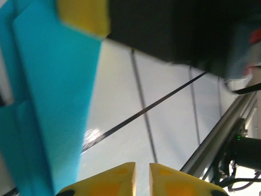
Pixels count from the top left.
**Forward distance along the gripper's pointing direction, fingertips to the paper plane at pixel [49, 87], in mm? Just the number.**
30

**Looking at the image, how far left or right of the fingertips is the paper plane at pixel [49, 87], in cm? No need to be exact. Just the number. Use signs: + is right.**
-5

